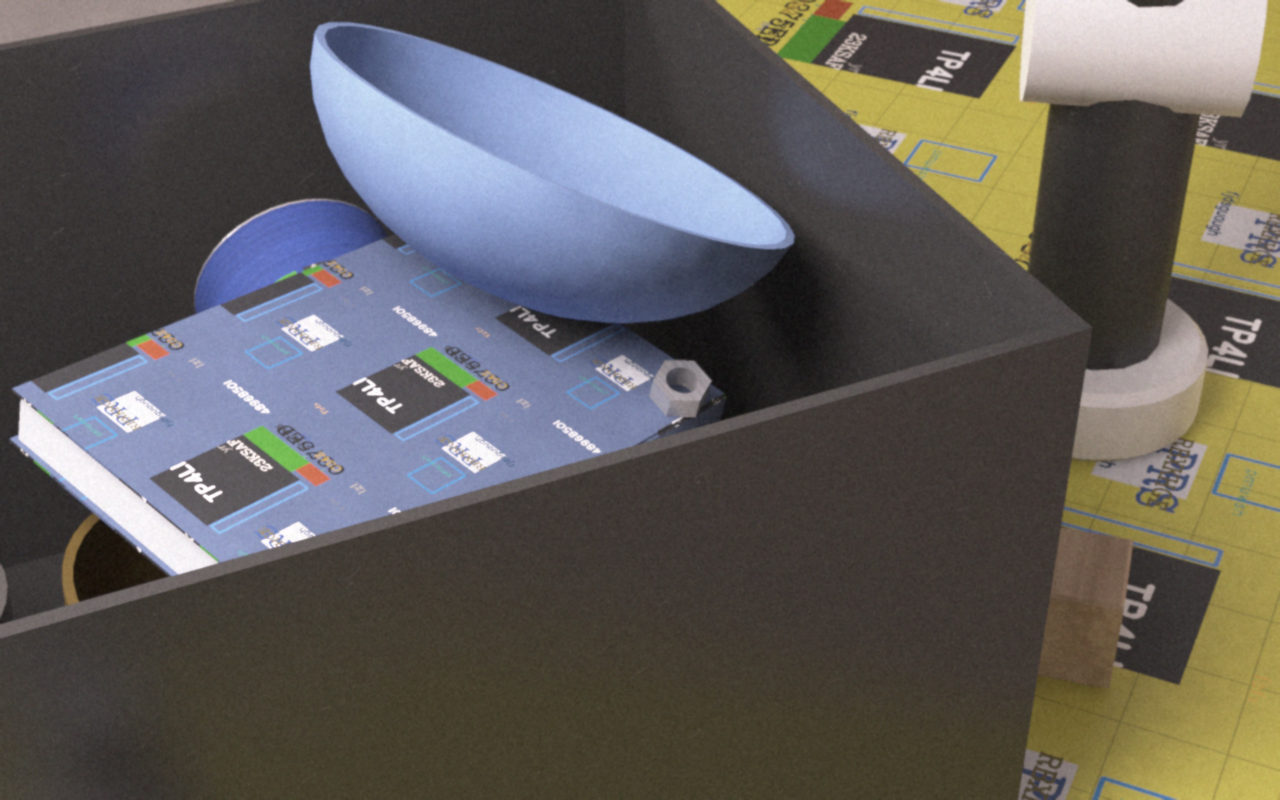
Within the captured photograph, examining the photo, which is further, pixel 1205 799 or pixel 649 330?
pixel 649 330

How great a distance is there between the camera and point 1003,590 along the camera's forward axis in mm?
612

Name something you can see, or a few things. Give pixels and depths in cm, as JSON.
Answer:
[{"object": "bowl", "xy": [523, 210], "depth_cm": 58.9}, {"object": "block", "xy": [1085, 607], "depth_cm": 74.5}]

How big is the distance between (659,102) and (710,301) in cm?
17.3

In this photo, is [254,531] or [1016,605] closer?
[254,531]

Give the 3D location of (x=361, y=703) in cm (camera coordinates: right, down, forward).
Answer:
(-7.0, 7.7, 52.4)

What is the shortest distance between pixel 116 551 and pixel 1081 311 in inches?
16.49

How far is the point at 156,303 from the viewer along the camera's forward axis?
0.78m

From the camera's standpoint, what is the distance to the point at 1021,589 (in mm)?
615

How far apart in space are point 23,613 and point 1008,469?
405 mm

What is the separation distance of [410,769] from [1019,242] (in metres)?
0.56

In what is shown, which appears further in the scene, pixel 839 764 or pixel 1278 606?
pixel 1278 606

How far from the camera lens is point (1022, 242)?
3.345ft

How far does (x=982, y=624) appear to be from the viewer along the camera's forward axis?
2.022ft

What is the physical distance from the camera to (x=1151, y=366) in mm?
873

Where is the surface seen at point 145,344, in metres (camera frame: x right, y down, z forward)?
(-0.148, -0.017, 0.618)

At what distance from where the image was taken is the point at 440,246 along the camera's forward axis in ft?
2.02

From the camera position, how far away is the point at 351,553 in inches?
19.50
